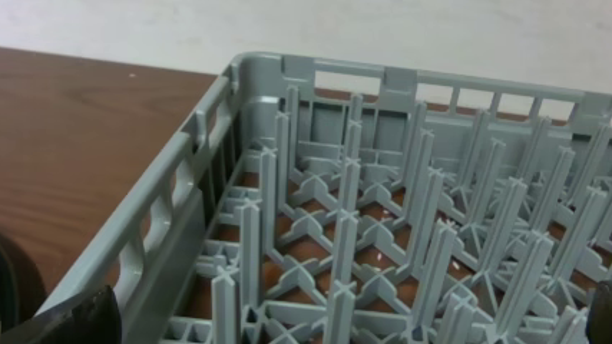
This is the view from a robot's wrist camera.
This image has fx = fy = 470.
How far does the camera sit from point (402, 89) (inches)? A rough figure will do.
17
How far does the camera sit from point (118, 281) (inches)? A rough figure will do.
10
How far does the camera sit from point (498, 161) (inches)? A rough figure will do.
14
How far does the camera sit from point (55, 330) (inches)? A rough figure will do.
3
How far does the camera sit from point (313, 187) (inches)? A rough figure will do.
16
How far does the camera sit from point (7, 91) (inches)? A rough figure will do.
22
